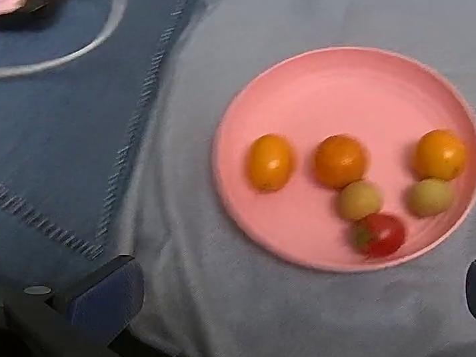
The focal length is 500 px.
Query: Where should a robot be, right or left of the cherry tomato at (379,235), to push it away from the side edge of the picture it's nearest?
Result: right
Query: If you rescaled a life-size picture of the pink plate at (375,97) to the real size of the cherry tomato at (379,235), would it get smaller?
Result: yes
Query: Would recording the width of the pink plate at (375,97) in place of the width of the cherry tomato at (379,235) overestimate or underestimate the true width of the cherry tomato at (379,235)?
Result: overestimate
